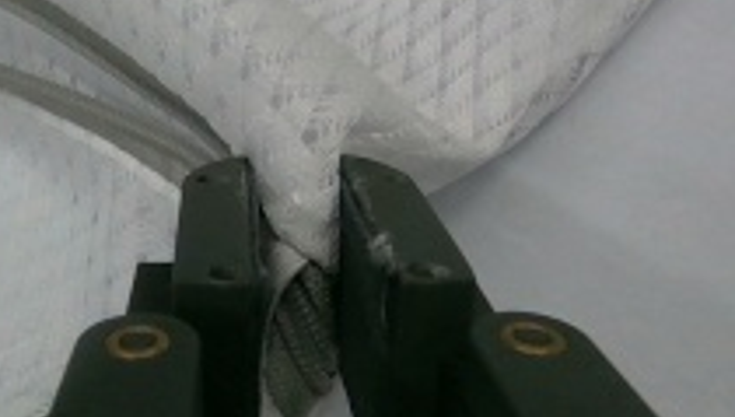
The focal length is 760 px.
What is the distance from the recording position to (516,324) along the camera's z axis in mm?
77

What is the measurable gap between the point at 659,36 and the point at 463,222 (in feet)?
0.170

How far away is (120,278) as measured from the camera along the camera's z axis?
0.118 metres

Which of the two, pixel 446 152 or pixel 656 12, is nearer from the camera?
pixel 446 152

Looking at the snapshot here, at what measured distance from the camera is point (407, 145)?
11.8 centimetres

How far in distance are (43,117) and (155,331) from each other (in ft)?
0.267

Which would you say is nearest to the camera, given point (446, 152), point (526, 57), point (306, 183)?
point (306, 183)

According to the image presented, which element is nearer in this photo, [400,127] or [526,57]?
[400,127]

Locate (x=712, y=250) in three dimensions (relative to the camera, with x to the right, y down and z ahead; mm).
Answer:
(54, 7, 130)

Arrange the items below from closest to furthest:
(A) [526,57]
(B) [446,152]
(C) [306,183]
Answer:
(C) [306,183] < (B) [446,152] < (A) [526,57]

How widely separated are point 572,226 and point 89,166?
0.083m

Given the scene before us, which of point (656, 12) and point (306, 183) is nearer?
point (306, 183)

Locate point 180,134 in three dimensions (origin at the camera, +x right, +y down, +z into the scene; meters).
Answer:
(-0.031, -0.012, 0.123)

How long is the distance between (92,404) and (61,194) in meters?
0.079

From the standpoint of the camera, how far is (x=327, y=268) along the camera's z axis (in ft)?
0.321

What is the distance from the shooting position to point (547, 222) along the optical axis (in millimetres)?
133

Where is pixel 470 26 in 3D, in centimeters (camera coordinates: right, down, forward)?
(1.8, -3.4, 14.5)

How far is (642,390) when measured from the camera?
0.123 metres

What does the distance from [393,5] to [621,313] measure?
0.226 feet

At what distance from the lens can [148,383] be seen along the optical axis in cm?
6.1

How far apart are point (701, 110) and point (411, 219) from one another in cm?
7.5

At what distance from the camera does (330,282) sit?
0.099 metres

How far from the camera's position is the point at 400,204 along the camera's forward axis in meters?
0.091
